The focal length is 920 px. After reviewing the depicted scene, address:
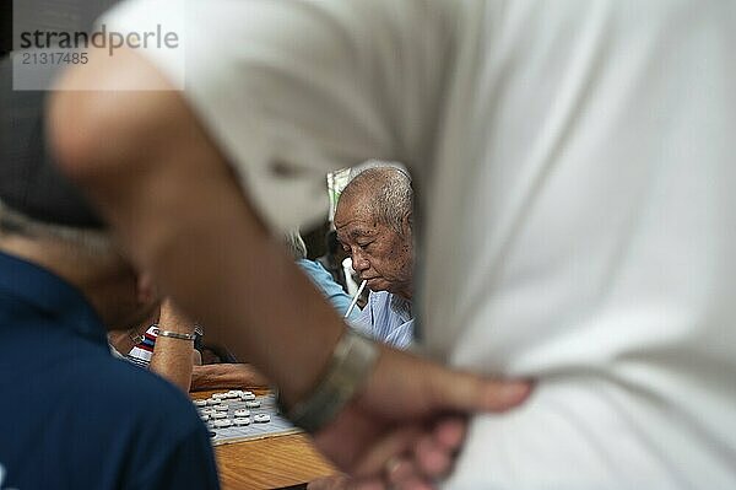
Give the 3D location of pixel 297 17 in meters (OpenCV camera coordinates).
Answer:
(-0.04, -0.12, 0.47)

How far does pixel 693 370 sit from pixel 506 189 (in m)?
0.15

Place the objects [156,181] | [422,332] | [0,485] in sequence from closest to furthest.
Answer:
[156,181] → [422,332] → [0,485]

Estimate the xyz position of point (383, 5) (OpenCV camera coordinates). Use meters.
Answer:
(0.01, -0.13, 0.49)

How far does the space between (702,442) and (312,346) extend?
0.23 m

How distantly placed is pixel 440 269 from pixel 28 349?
0.64m

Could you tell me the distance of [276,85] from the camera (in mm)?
467

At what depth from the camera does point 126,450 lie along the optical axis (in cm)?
103

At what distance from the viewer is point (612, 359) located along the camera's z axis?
0.52 metres

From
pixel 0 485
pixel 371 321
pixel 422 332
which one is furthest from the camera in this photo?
pixel 371 321

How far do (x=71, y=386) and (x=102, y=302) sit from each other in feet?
0.40

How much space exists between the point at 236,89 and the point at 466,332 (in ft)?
0.67

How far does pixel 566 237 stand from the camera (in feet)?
1.72

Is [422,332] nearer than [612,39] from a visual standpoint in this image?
No

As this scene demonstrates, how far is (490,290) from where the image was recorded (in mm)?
543

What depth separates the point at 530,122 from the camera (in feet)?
1.71

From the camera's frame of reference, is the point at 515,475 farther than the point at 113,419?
No

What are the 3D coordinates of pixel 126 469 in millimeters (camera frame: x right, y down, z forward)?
(-271, 253, 1033)

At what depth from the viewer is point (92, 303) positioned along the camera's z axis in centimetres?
109

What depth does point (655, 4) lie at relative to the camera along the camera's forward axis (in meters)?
0.51

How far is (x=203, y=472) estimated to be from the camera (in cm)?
110

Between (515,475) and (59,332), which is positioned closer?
(515,475)

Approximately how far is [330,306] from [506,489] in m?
0.14
